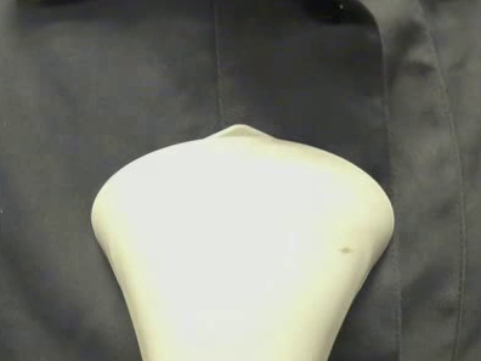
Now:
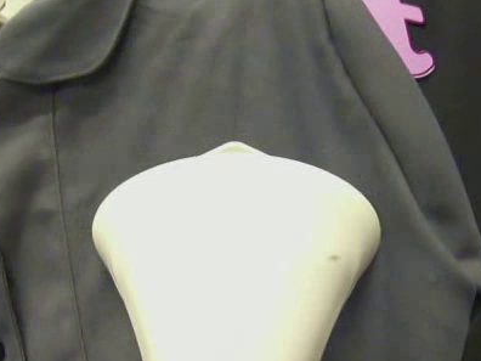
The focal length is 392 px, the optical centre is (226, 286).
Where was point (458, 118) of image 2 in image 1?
out of view
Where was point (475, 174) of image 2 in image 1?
out of view
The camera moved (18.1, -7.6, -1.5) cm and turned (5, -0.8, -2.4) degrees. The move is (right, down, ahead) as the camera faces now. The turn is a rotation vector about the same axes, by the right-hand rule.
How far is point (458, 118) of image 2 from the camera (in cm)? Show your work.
Same point in image 1: out of view, so can't triangulate
Estimated depth: about 70.2 cm
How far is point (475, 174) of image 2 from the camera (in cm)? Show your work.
Same point in image 1: out of view, so can't triangulate
Estimated depth: about 73.8 cm
